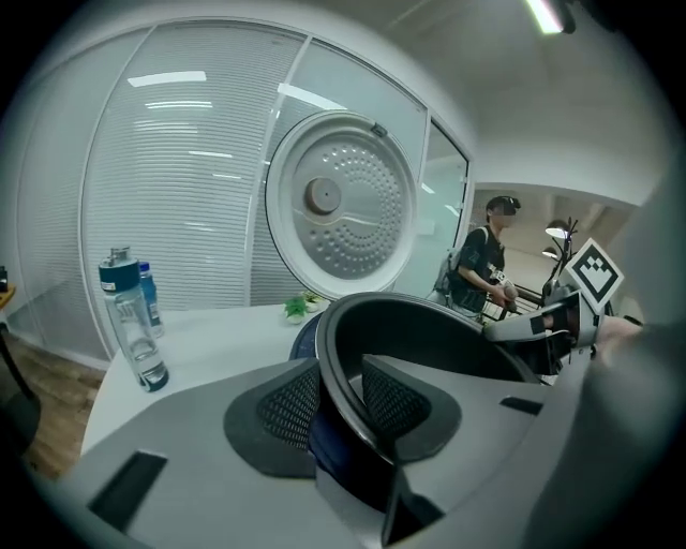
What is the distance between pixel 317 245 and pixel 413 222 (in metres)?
0.198

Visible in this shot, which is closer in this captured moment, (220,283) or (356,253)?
(356,253)

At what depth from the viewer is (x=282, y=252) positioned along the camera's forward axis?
0.526 ft

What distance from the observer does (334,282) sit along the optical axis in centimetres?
22.0

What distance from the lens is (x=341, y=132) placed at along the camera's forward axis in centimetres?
16.7

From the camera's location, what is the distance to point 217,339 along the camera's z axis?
1.179 ft

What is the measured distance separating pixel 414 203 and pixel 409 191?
0.024 m

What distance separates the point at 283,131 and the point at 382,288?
3.057 feet

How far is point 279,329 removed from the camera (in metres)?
0.474

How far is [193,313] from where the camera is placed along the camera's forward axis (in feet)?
1.390

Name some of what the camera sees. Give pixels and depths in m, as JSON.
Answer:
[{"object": "round white perforated lid", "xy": [343, 204], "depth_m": 0.203}, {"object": "black round inner pot", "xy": [429, 332], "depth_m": 0.203}, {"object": "white table", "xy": [209, 327], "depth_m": 0.393}]

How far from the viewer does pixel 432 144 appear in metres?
1.167

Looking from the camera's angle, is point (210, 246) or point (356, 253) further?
point (210, 246)

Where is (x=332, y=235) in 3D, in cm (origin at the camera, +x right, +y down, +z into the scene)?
(-1.1, -5.4, 20.6)

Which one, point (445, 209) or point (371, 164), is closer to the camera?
point (371, 164)

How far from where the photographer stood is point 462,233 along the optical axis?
5.353 feet

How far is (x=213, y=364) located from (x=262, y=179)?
31.30 inches

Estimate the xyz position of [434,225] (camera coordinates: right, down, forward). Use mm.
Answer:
(1004, -553, 1569)
